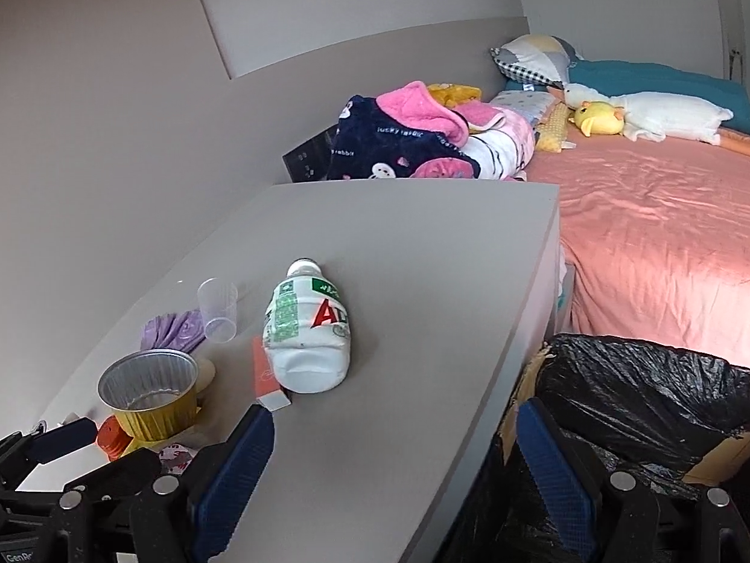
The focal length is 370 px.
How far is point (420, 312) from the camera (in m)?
0.292
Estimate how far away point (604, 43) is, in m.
1.840
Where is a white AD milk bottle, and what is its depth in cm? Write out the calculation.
Location: (308, 321)
Edges: (264, 326), (349, 326)
Size in the image = 349 - 264 = 85 px
Physical size: about 6.3 cm
Depth = focal length * physical size / size in the image = 370 * 6.3 / 85 = 27.4 cm
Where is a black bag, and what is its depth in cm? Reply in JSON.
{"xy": [653, 409], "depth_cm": 31.0}
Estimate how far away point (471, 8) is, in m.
1.210
